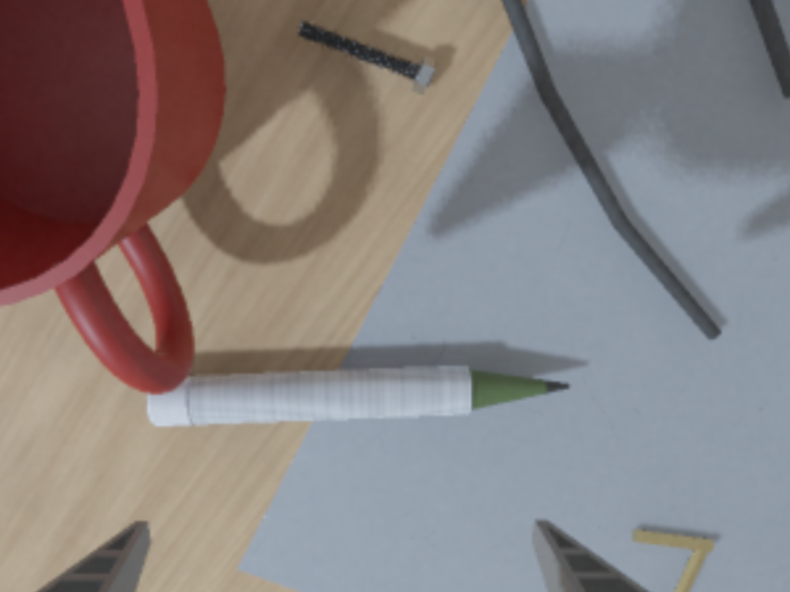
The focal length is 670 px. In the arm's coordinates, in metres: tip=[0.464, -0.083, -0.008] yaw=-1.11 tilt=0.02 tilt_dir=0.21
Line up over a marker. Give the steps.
Marker: pixel (341, 395)
Spot straight below the gripper: (340, 401)
Offset right in the image ~ 0.000 m
Offset up in the image ~ 0.001 m
Image right, in the arm's axes = (cos(yaw), sin(yaw)) = (cos(-1.11), sin(-1.11)) = (0.445, -0.896)
Image up, in the arm's axes = (-sin(yaw), cos(yaw)) = (0.896, 0.445)
Move = offset right * image right + offset up * image up = 0.000 * (0.445, -0.896) + 0.001 * (0.896, 0.445) = (0.001, 0.000) m
Goal = tip + move = (0.464, -0.083) + (0.001, 0.000) = (0.465, -0.083) m
Distance to move = sqrt(0.001**2 + 0.000**2) = 0.001 m
Lined up before the move (within 0.02 m)? 0.001 < 0.02, so yes
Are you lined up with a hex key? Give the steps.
Hex key: pixel (691, 567)
Spot straight below the gripper: (340, 401)
Offset right in the image ~ 0.129 m
Offset up in the image ~ -0.074 m
Image right, in the arm's axes = (cos(yaw), sin(yaw)) = (cos(-1.11), sin(-1.11)) = (0.445, -0.896)
Image up, in the arm's axes = (-sin(yaw), cos(yaw)) = (0.896, 0.445)
Move = offset right * image right + offset up * image up = 0.129 * (0.445, -0.896) + (-0.074) * (0.896, 0.445) = (-0.009, -0.149) m
Goal = tip + move = (0.464, -0.083) + (-0.009, -0.149) = (0.455, -0.232) m
Distance to move = sqrt((-0.009)**2 + (-0.149)**2) = 0.149 m
Lined up (within 0.02 m)? 0.149 >= 0.02, so no
